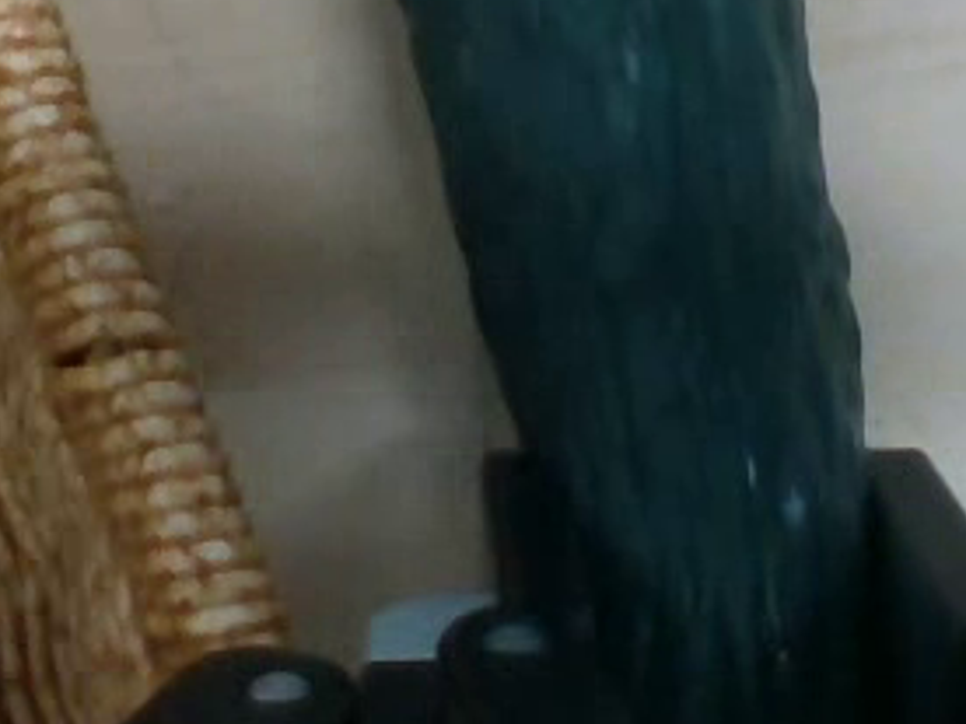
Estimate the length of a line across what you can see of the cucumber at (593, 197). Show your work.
True span ~ 3.1 cm
Edges: (457, 226), (820, 151)
Span in pixels = sqrt((820 - 457)**2 + (226 - 151)**2) = 371 px
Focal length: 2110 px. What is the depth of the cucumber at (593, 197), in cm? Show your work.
Depth = focal length * true span / span in pixels = 2110 * 3.1 / 371 = 17.6 cm
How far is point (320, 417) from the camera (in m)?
0.22
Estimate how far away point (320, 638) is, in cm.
21.7
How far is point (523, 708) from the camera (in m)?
0.14
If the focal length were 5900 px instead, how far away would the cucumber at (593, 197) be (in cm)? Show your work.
Depth = focal length * true span / span in pixels = 5900 * 3.1 / 371 = 49.3 cm
